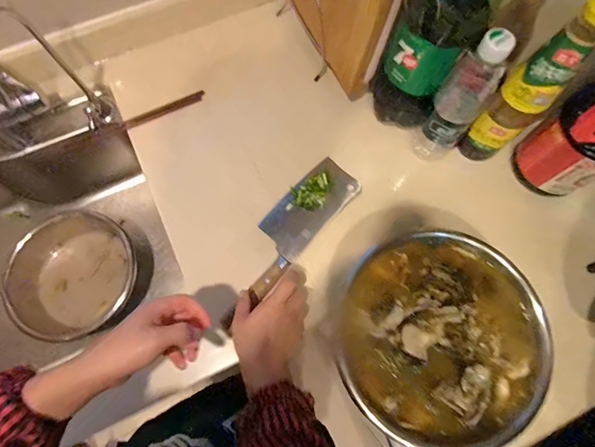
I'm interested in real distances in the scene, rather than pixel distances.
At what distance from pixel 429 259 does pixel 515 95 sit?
0.773ft

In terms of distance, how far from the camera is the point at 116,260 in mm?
708

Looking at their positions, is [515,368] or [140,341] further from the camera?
[515,368]

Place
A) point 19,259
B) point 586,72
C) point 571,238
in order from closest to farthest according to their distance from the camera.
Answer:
1. point 586,72
2. point 571,238
3. point 19,259

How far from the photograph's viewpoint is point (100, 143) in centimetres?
65.5

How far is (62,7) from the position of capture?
53.8cm

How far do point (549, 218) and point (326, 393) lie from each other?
960mm

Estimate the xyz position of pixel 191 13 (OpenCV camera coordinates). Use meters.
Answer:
(-0.191, -0.377, 0.637)

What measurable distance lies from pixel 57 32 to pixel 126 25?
4.19 inches

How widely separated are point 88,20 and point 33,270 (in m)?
0.473

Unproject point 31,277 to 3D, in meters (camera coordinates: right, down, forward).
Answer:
(-0.526, 0.107, 0.700)

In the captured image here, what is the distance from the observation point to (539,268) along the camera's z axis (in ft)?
1.878

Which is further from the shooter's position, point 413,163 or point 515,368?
point 413,163

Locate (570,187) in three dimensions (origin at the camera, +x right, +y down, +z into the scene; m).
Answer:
(0.403, -0.053, 0.524)

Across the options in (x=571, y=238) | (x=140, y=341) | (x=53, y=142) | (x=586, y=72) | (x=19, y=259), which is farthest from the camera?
(x=19, y=259)

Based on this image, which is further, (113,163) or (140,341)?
(113,163)

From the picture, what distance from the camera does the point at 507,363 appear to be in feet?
1.376

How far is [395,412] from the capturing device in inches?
15.71

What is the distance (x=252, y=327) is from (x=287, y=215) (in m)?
0.191

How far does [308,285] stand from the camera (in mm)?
537

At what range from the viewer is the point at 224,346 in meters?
0.506

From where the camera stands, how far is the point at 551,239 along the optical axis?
576 mm

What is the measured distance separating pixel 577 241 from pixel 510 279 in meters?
0.211
